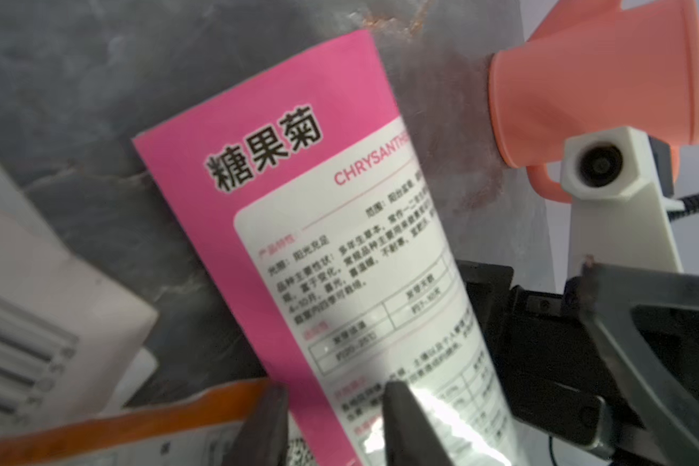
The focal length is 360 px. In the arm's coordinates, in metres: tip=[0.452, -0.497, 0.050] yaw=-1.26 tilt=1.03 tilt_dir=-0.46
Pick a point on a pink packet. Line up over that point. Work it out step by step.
Pink packet: pixel (286, 174)
Where the gripper would land: (329, 403)
Gap right in the image: about -0.022 m
Gap up in the image: about 0.053 m
Image right, in the arm's axes = (cos(yaw), sin(yaw)) = (cos(-1.26), sin(-1.26)) = (0.306, -0.952)
Image up, in the arm's axes = (-sin(yaw), cos(yaw)) = (0.952, 0.306)
Move = gap right * image right + gap up * image up = -0.022 * (0.306, -0.952) + 0.053 * (0.952, 0.306) = (0.044, 0.037) m
Goal = tip + move = (0.452, -0.497) + (0.044, 0.037) = (0.496, -0.460) m
Length of the move = sqrt(0.044^2 + 0.037^2) = 0.057 m
Lined up to begin with (within 0.02 m)? 0.057 >= 0.02, so no
